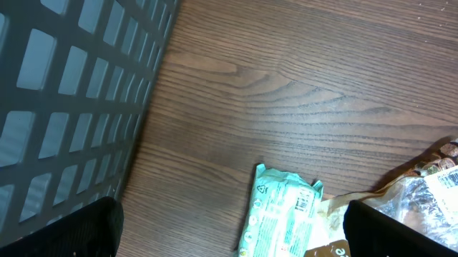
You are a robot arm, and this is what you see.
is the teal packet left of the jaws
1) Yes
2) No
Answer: 2
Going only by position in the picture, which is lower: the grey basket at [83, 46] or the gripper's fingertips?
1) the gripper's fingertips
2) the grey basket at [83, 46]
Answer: 1
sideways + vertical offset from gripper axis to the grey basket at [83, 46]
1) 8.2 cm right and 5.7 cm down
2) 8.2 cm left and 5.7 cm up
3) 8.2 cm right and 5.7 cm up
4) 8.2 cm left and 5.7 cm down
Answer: 2
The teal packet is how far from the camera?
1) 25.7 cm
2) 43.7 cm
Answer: 1
